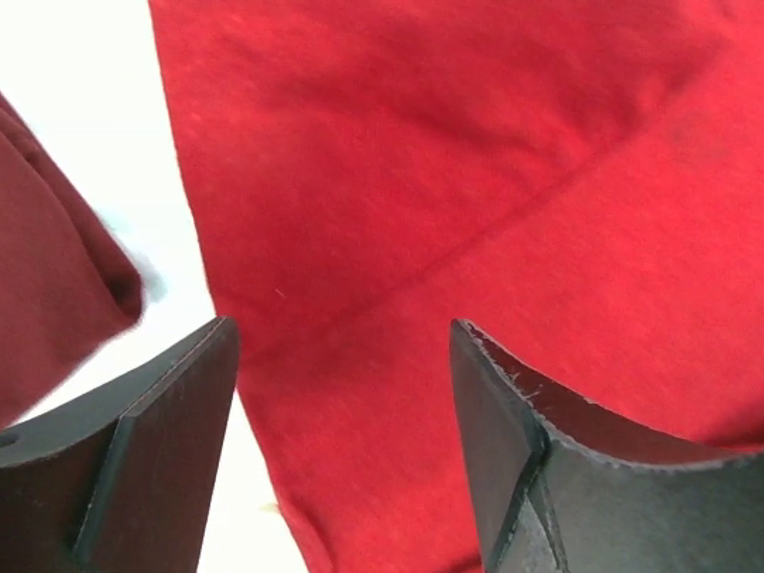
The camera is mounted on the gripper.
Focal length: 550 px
forward distance from the gripper tips along the gripper's axis to the red cloth at pixel [455, 106]: 7 cm
the red cloth at pixel [455, 106] L/R of the gripper: right
